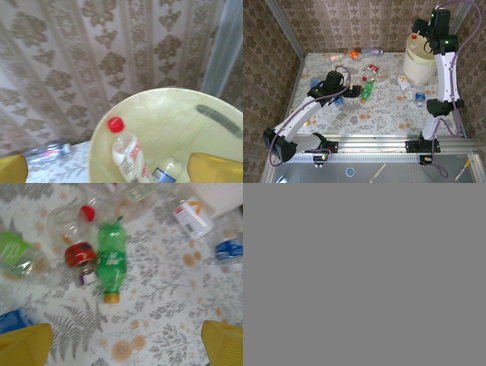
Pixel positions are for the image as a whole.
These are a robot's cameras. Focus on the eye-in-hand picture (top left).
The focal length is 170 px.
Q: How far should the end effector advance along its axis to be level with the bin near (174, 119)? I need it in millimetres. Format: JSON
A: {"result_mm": 250}
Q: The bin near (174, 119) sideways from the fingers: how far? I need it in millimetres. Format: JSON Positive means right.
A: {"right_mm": 153}
